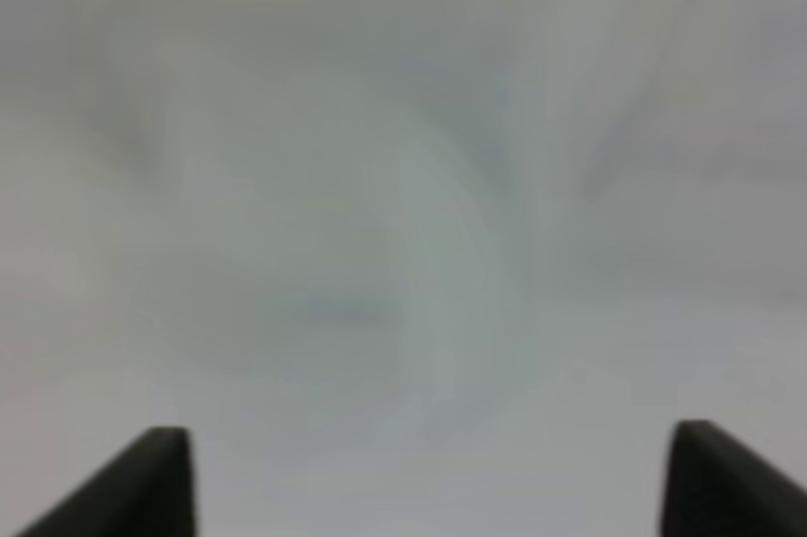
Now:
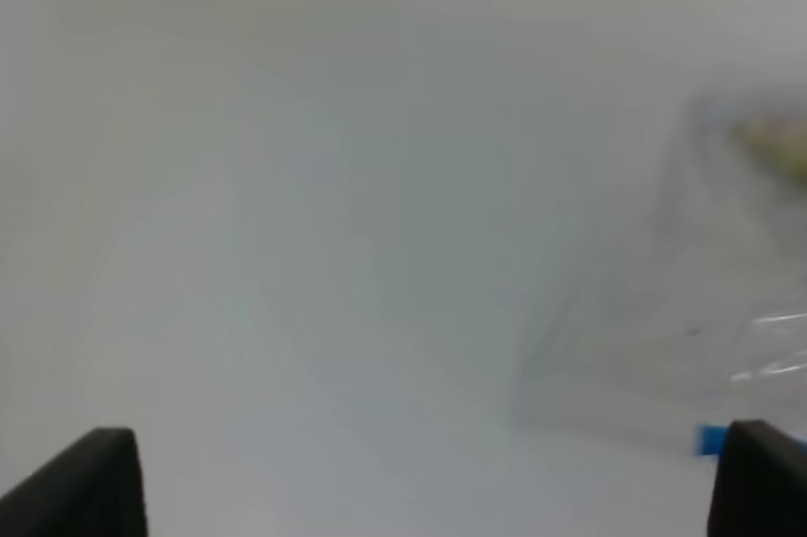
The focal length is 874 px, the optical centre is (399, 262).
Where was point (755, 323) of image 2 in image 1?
out of view
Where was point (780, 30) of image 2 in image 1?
out of view
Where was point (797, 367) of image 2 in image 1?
out of view
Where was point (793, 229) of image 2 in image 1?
out of view
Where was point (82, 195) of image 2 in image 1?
out of view
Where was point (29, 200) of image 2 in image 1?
out of view
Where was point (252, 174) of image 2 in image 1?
out of view
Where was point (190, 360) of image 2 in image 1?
out of view
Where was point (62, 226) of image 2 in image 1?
out of view
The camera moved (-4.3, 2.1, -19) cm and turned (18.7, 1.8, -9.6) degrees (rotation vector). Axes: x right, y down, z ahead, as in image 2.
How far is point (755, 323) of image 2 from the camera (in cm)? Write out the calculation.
In image 1: out of view, so can't triangulate
Depth by eye ≈ 32.6 cm
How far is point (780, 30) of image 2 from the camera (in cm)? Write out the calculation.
In image 1: out of view, so can't triangulate
Depth by eye ≈ 35.7 cm
